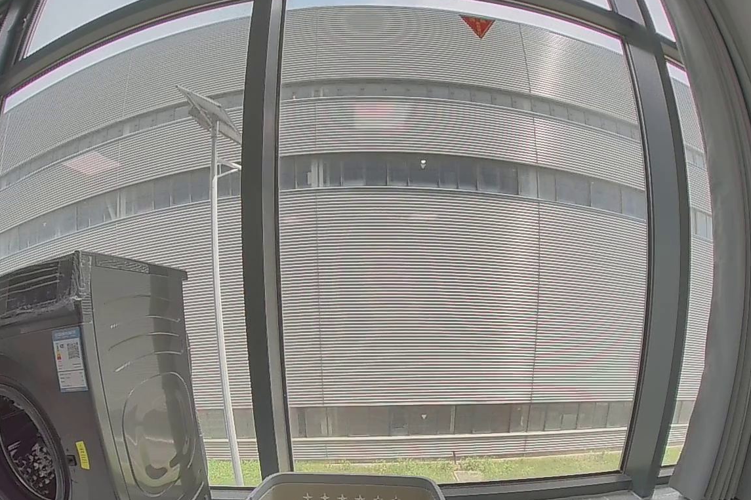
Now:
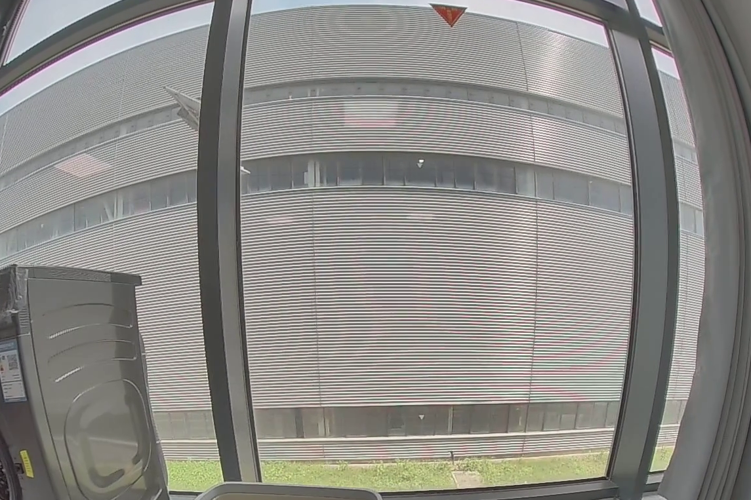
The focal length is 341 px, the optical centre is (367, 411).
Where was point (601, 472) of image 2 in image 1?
[612, 467]
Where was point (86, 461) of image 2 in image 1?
[142, 453]
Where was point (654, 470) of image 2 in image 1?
[665, 464]
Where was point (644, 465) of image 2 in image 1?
[656, 459]
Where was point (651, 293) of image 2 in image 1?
[664, 297]
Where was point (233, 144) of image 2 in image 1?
[273, 140]
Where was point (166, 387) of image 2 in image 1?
[200, 382]
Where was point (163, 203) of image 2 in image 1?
[200, 200]
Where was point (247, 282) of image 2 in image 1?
[286, 279]
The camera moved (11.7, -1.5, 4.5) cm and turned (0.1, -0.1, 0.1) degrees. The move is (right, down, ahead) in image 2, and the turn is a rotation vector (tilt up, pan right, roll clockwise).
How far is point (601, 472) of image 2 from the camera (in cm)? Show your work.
Match in image 1: (612, 467)
Lens distortion: too large to triangulate
Depth ≈ 125.9 cm
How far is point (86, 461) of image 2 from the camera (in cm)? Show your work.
Match in image 1: (142, 453)
Lens distortion: too large to triangulate
Depth ≈ 58.6 cm
